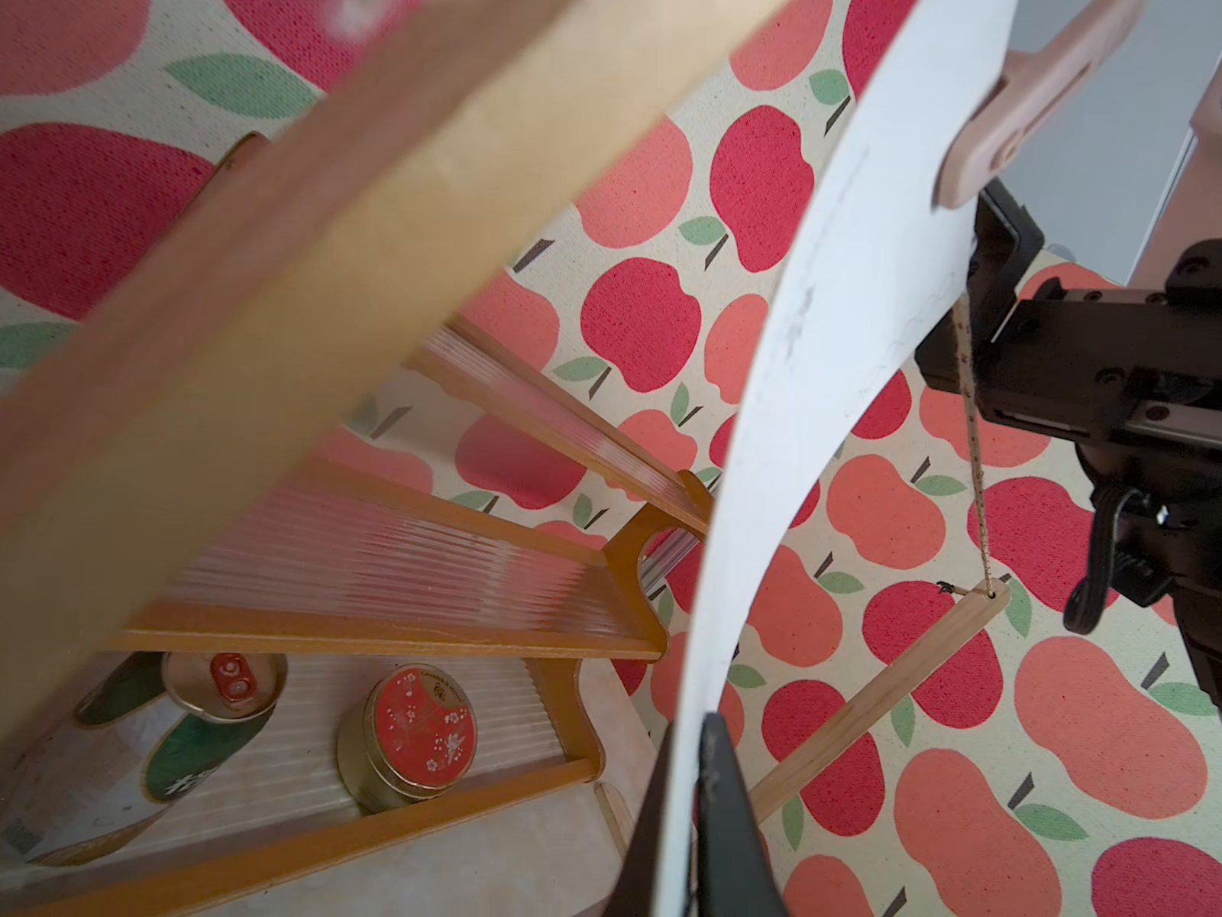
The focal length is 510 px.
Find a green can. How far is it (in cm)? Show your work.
Position in the image: (174, 711)
Edge pixels: (91, 692), (180, 797)
Size in pixels = √((180 - 91)² + (797 - 692)²) = 138 px
Actual size ≈ 6.0 cm
Depth = focal length × actual size / size in pixels = 510 × 6.0 / 138 = 22.2 cm
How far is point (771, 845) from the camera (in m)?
0.710
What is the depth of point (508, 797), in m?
0.450
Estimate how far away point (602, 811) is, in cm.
57.0
